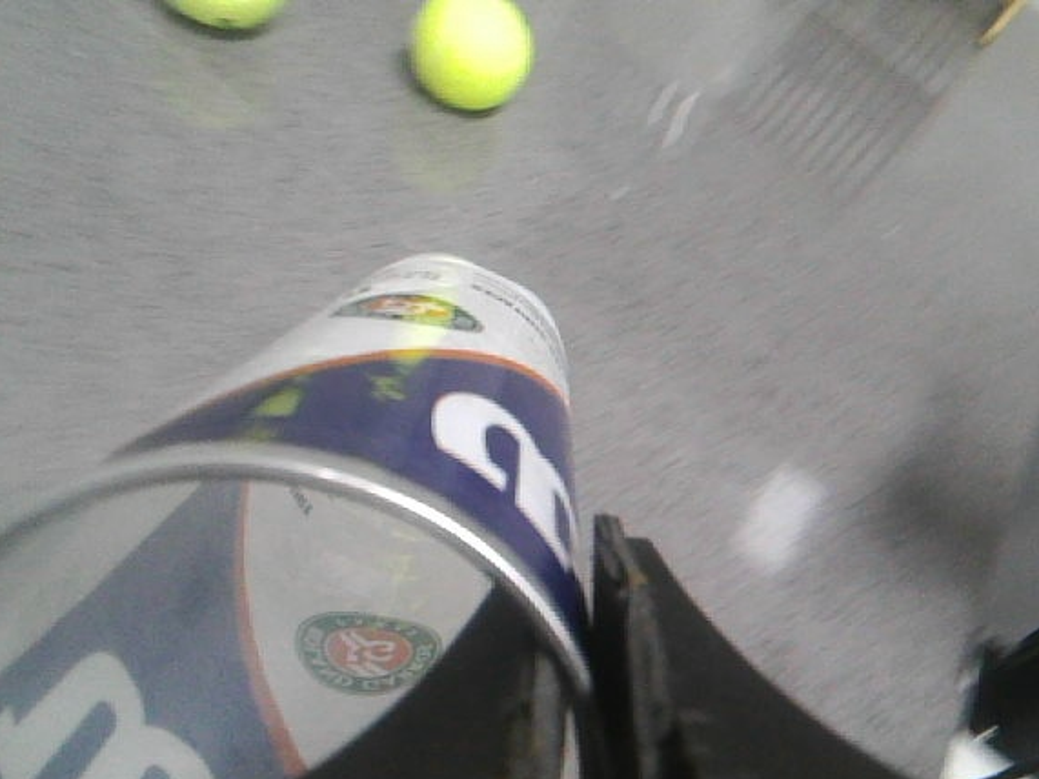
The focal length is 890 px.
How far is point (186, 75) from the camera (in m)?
0.437
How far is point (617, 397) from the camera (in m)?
0.418
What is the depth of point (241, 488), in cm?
15.7
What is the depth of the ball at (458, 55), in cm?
49.6
